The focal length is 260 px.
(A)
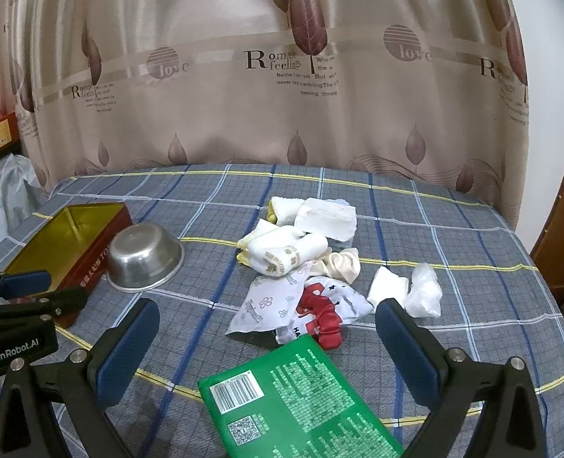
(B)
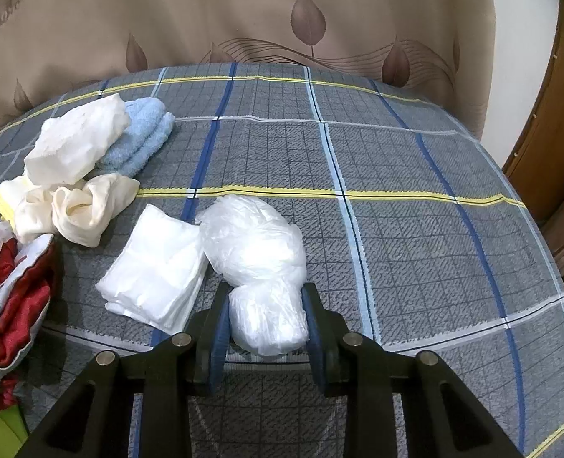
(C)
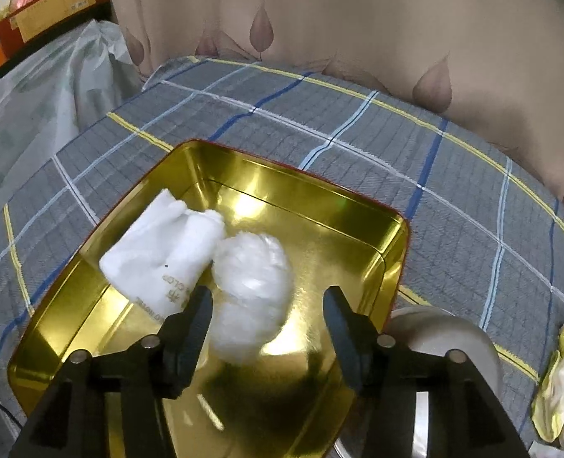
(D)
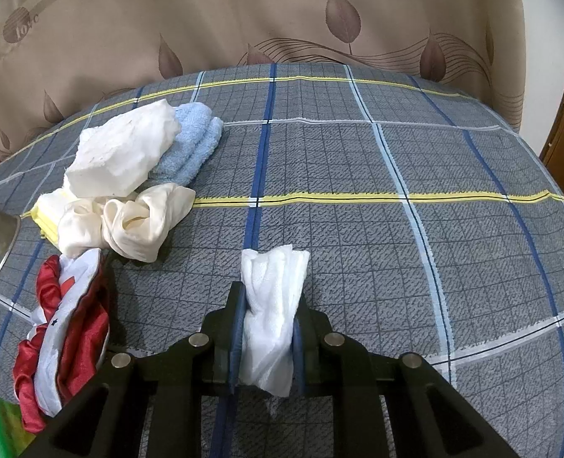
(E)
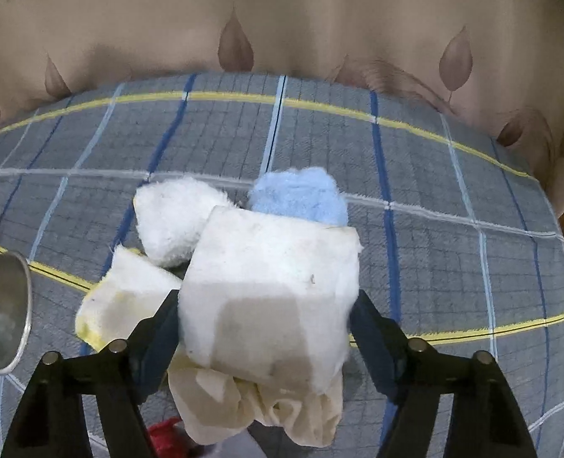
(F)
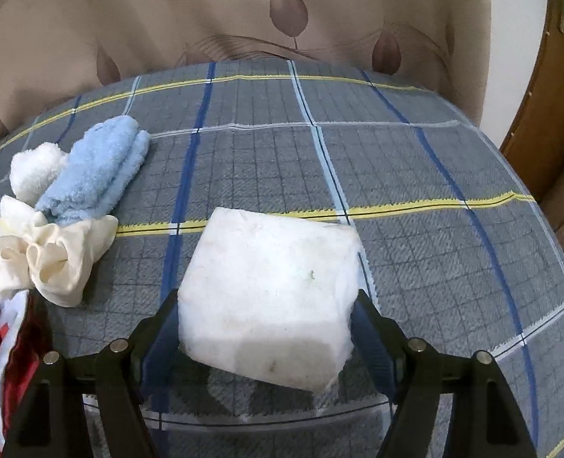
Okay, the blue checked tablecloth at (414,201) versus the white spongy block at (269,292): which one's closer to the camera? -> Going with the white spongy block.
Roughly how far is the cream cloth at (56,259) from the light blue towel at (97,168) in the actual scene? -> My estimate is 75 millimeters.
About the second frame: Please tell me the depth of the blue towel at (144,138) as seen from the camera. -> I'd estimate 179 millimeters.
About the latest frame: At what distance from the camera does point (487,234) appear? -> That's 144 millimeters.
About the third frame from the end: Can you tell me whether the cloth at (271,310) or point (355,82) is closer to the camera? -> The cloth at (271,310), by the look of it.
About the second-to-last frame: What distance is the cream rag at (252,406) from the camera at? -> Close to 95 millimeters.
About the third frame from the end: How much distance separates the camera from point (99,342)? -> 80 millimeters, roughly.
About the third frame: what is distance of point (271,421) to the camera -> The depth is 120 millimeters.
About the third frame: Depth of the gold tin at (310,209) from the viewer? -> The camera is 184 millimeters from the gold tin at (310,209).
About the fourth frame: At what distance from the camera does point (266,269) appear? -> It's roughly 107 millimeters from the lens.
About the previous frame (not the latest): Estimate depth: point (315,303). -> I'd say 94 millimeters.
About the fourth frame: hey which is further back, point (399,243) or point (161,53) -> That's point (161,53).
